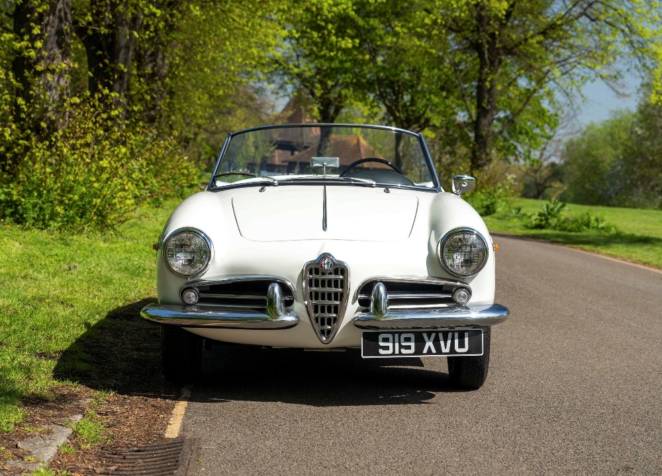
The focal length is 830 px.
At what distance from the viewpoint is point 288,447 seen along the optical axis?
3.78 m

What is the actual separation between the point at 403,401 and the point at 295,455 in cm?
111

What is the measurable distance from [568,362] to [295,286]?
7.65ft

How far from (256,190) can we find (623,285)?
6507 millimetres

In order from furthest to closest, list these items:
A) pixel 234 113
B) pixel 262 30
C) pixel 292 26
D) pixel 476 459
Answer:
1. pixel 234 113
2. pixel 292 26
3. pixel 262 30
4. pixel 476 459

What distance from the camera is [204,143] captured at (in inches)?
2032

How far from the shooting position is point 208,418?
167 inches

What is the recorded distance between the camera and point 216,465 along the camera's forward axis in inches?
139

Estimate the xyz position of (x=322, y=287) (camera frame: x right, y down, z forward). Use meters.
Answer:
(-0.04, 0.27, 4.38)

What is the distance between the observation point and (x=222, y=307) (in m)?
4.44

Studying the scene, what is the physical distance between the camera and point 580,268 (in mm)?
12273

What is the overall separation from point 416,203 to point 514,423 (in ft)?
5.05

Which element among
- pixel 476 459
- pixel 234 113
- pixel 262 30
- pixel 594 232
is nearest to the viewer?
pixel 476 459

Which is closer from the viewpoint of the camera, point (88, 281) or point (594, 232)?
point (88, 281)

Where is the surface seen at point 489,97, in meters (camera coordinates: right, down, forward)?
(5.75, -5.10, 29.94)

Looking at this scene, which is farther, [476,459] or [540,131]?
[540,131]

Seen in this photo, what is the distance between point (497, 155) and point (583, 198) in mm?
45170

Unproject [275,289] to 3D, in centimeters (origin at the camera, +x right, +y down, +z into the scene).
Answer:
(-29, 27, 433)

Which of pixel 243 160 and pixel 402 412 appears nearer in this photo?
pixel 402 412

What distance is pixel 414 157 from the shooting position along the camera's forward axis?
20.4 feet

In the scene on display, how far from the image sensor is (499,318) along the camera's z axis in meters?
4.52

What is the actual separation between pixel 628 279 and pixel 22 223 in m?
8.01

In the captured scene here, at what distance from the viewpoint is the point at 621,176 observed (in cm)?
6662
